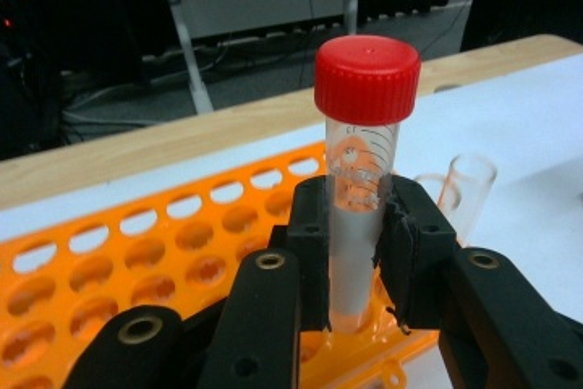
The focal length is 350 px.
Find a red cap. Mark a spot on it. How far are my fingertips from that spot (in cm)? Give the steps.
Where the fingertips would meet: at (352, 218), depth ≈ 11.4 cm
Red cap: at (366, 65), depth ≈ 6.4 cm
Forward = object depth - fingertip depth = 6.4 - 11.4 = -5.0 cm
Right of the fingertips ≈ -0.1 cm
Down from the fingertips ≈ -3.1 cm
Total distance = √(forward² + right² + down²) = √((-5.0)² + (-0.1)² + (-3.1)²) = 5.9 cm
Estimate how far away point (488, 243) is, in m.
0.220
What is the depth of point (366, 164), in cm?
7.4
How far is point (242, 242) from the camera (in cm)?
16.2
